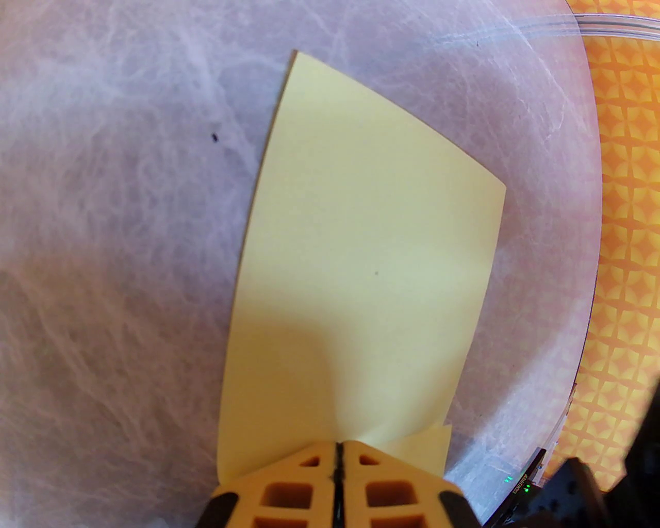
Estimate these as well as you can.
Between pixel (468,186) and pixel (332,47), the one more in the foreground is pixel (332,47).
In this image, the depth of pixel (562,283) is roughly 23.9 cm.
From the lens, pixel (462,124) is about 10.6 cm away.
